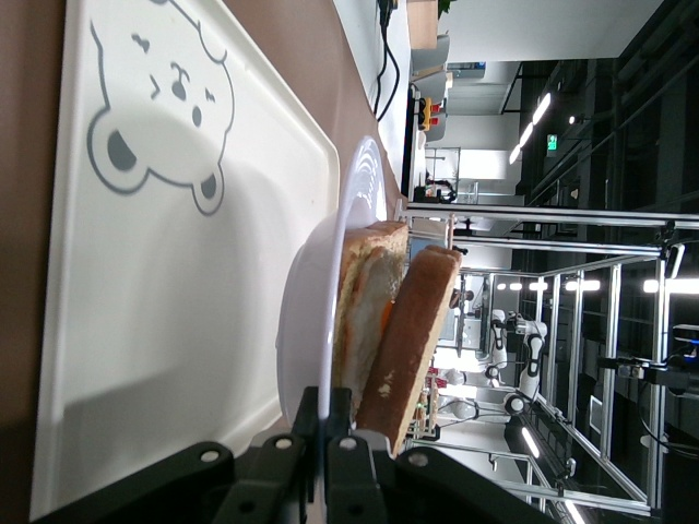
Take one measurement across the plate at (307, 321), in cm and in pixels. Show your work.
True span: about 13.7 cm
Edge pixels: (286, 418), (369, 138)
Span in the image = sqrt((369 - 286)^2 + (418 - 138)^2) = 292 px
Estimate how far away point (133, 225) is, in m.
0.185
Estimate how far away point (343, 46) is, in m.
0.528
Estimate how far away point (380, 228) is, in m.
0.229
